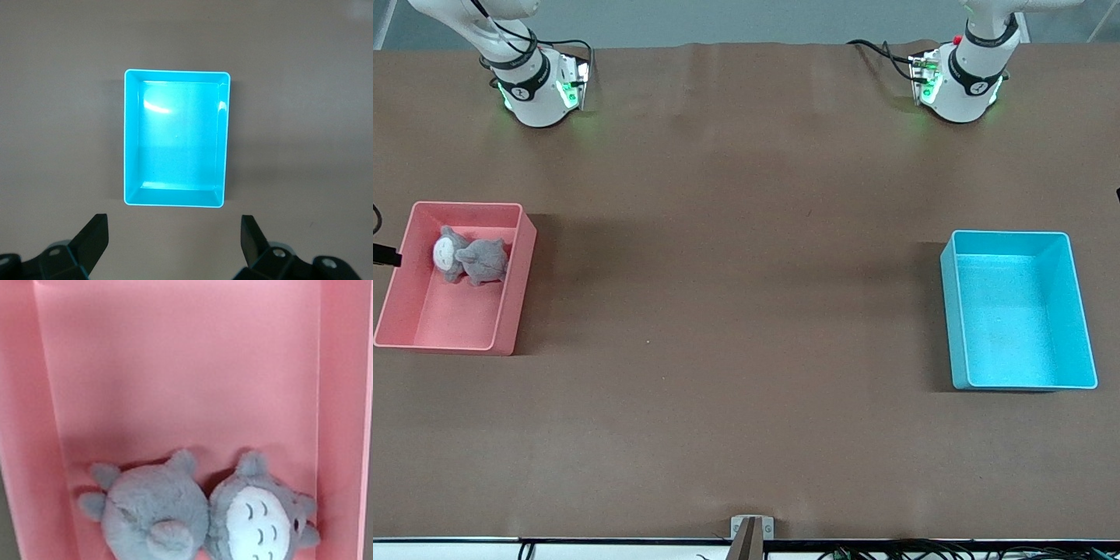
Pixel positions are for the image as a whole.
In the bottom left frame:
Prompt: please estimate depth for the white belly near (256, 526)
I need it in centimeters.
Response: 37.7

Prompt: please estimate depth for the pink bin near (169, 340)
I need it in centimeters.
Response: 40.1

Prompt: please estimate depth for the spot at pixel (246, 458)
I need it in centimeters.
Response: 40.5

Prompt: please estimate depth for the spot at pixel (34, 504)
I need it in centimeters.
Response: 38.0

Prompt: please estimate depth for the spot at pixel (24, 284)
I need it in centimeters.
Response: 37.6

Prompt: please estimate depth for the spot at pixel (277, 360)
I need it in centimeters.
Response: 40.4

